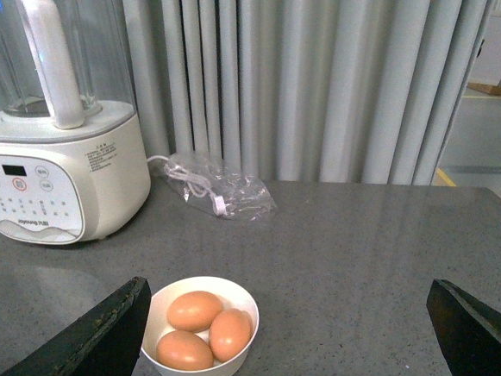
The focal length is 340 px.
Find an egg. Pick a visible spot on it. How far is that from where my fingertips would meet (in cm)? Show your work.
Where the fingertips would meet: at (281, 288), depth ≈ 10.0 cm
Egg: at (230, 332), depth ≈ 33.0 cm
Forward = object depth - fingertip depth = 33.0 - 10.0 = 23.0 cm
Right of the fingertips ≈ -3.1 cm
Down from the fingertips ≈ 9.4 cm
Straight-line distance = √(forward² + right² + down²) = √(23.0² + (-3.1)² + 9.4²) = 25.0 cm
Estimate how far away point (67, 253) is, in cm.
50.5
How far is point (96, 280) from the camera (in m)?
0.45
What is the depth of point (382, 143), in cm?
69.8
